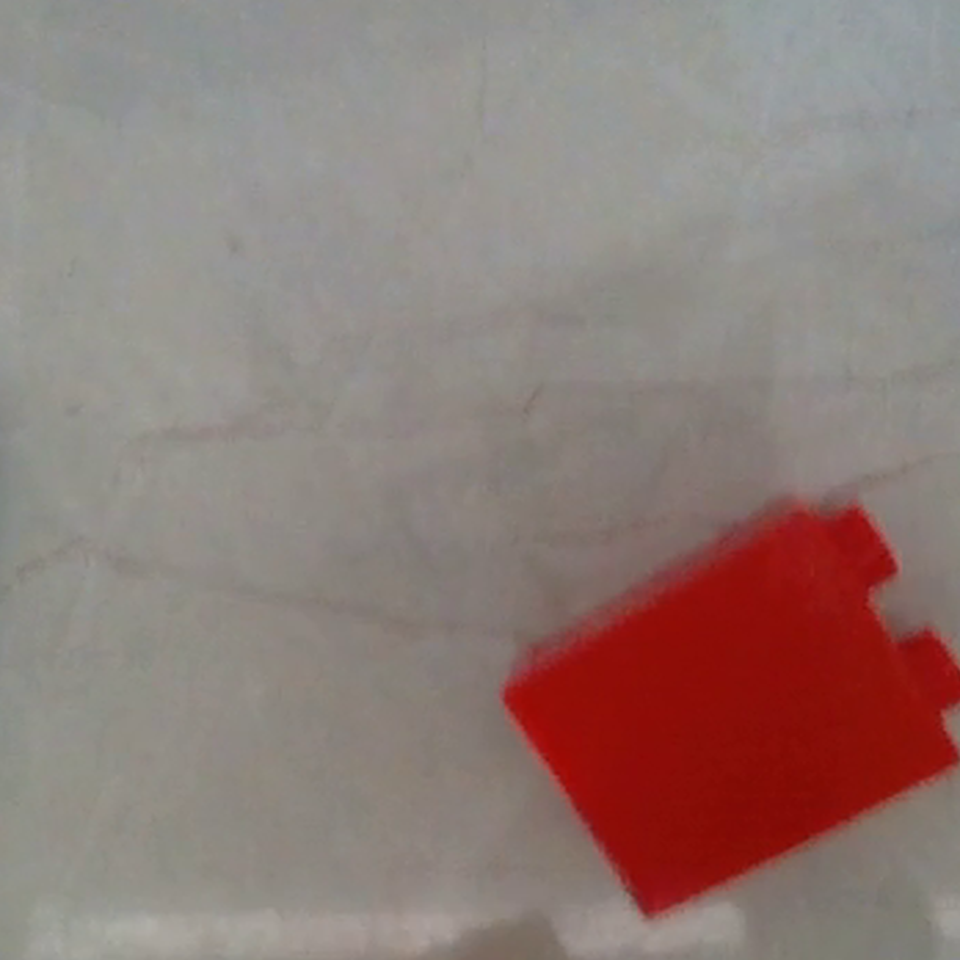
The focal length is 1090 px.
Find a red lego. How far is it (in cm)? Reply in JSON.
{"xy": [740, 704], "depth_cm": 11.4}
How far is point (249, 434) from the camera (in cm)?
13.1
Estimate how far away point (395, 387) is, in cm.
12.7
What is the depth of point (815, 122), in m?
0.114
